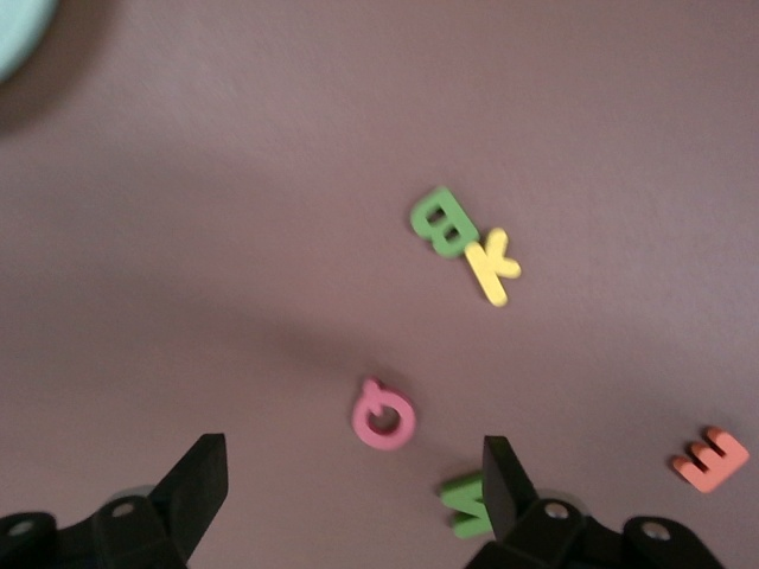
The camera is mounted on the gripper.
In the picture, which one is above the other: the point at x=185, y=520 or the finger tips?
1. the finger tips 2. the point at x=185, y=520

1

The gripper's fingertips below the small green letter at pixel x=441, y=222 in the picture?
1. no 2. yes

2

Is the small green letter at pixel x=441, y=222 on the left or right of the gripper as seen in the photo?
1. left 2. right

2

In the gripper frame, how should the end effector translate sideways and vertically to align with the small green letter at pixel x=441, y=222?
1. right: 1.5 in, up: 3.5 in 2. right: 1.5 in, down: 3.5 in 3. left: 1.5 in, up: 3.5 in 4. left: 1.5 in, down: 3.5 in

1

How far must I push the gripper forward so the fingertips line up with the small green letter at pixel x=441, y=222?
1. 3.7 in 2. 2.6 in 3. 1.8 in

2

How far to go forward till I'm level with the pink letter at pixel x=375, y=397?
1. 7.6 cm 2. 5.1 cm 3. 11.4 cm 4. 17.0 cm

1

